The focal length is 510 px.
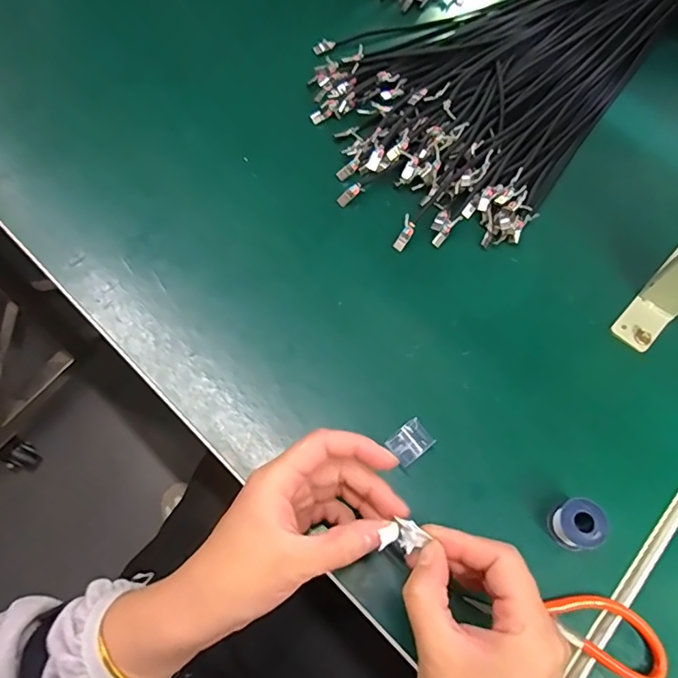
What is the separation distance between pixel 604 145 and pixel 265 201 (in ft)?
1.071

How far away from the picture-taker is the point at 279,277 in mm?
409

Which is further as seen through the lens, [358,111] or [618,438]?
[358,111]

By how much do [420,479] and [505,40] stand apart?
0.438 metres

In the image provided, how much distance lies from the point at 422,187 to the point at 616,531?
11.82 inches

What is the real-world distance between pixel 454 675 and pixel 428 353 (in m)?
0.211

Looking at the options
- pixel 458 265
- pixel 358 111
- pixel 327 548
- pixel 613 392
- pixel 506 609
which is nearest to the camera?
pixel 506 609

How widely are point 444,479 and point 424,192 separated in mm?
241

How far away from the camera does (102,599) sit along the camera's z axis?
288 millimetres

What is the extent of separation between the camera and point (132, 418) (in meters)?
1.147

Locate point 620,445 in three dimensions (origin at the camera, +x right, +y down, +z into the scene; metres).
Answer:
(0.200, 0.076, 0.364)

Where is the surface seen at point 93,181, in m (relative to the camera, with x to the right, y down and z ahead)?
(-0.211, -0.135, 0.439)

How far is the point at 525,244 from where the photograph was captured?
430mm

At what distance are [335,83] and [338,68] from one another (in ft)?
0.058

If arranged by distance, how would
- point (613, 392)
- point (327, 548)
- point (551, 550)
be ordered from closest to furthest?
point (327, 548), point (551, 550), point (613, 392)

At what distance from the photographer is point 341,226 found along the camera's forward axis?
0.436 m

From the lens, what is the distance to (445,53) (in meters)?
0.511

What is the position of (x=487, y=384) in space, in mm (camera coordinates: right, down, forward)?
(110, 34, 378)

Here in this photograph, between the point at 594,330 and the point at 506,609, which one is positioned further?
the point at 594,330

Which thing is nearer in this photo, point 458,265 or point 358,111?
point 458,265

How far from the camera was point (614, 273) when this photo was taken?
423 millimetres

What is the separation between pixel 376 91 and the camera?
0.484 meters

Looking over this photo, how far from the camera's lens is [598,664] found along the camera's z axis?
30.3 cm
